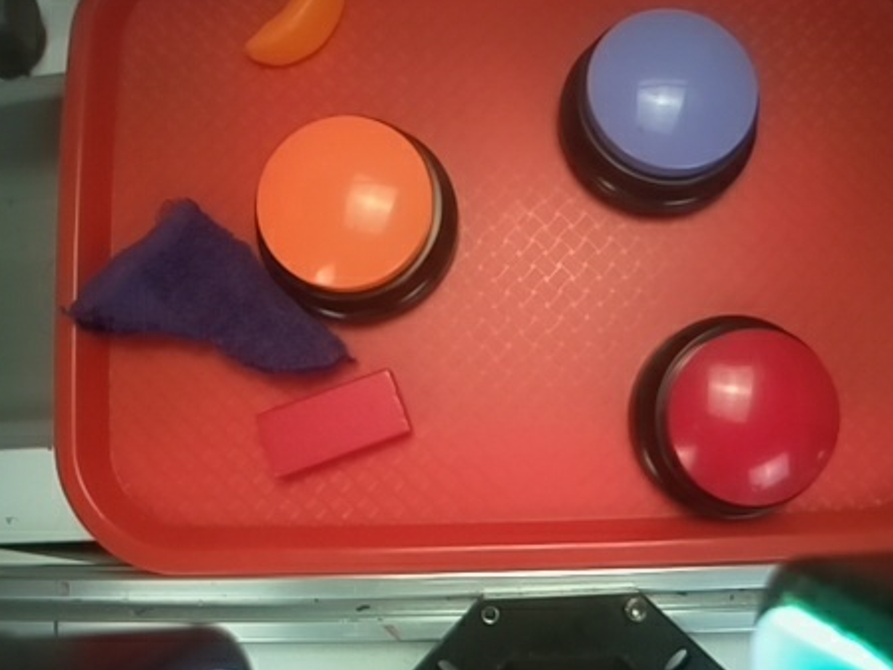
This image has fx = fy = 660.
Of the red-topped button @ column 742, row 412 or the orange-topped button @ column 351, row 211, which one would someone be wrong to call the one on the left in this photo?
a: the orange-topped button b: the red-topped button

b: the red-topped button

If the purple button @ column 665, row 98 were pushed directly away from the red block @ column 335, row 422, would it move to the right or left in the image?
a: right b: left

a: right

